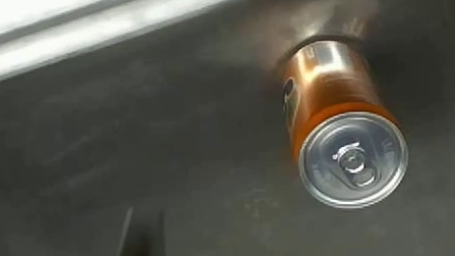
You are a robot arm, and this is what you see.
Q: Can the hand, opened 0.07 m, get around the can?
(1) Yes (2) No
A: (1) Yes
